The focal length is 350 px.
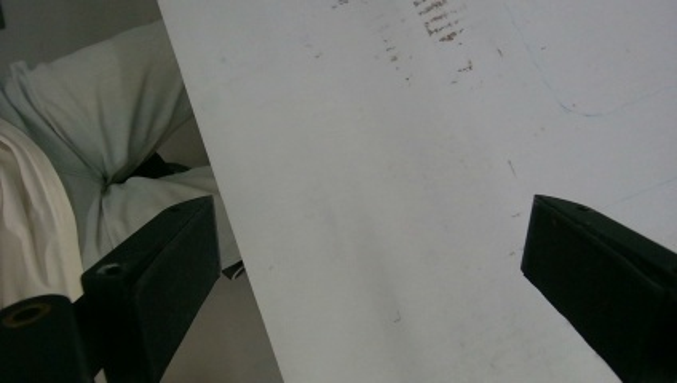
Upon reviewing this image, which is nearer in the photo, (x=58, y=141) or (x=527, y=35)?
(x=527, y=35)

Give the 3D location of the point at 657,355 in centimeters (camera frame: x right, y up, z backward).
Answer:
(5.7, -2.9, -6.1)

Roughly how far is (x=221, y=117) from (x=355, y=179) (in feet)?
0.428

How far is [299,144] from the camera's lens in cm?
30.0

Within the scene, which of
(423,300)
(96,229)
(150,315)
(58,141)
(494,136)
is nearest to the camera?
(150,315)

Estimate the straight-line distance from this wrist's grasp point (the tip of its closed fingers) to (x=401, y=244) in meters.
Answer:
0.180

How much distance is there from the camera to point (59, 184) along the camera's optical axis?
39.1 centimetres

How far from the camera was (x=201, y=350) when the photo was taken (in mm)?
878

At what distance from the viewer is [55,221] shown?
38.2 centimetres

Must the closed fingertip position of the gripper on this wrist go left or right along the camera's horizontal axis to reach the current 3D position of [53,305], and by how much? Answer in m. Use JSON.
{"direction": "left", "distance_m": 0.057}

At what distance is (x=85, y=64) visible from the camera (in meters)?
0.445

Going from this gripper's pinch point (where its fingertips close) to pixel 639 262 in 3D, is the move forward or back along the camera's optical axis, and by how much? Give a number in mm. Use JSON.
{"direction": "back", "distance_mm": 47}

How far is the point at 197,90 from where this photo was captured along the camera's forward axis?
310 millimetres

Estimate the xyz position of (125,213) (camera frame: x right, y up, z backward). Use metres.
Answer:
(-0.255, -0.026, -0.413)

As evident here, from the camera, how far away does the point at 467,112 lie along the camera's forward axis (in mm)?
301

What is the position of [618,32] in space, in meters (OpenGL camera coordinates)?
(0.253, 0.143, -0.311)

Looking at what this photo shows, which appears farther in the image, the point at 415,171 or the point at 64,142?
the point at 64,142

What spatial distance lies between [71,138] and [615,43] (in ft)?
1.996

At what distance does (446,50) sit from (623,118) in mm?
163

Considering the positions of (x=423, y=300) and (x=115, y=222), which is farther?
(x=115, y=222)

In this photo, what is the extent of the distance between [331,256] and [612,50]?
0.309 m

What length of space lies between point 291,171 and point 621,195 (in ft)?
0.908

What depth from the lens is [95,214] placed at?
16.19 inches

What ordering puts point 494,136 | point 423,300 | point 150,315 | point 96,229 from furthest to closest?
point 96,229 > point 494,136 > point 423,300 > point 150,315

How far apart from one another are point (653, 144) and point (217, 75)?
383 millimetres

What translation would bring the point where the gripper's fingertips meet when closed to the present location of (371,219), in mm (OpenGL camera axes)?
(19, -17, -175)

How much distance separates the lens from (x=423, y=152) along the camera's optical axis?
29.6cm
